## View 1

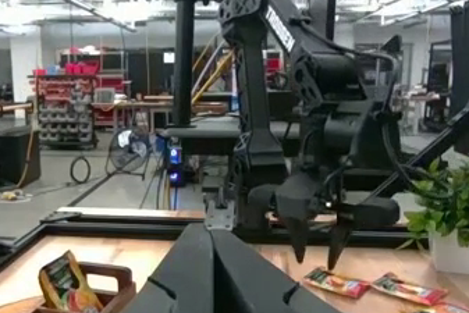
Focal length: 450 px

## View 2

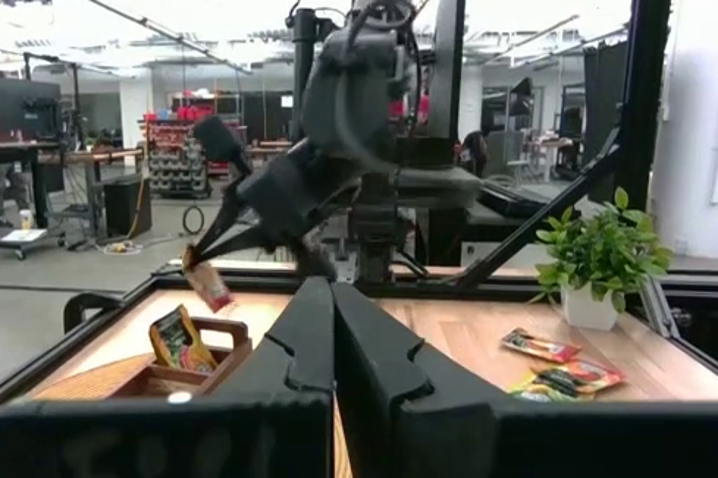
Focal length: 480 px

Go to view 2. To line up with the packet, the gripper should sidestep left.
